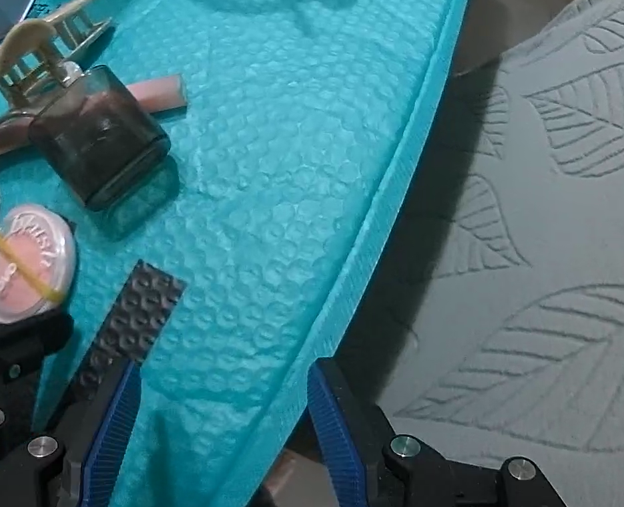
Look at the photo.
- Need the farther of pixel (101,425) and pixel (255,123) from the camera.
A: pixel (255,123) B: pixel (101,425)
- A: pixel (255,123)
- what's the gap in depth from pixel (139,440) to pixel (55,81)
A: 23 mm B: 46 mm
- A: 23 mm
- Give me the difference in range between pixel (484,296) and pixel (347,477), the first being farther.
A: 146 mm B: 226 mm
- A: 146 mm
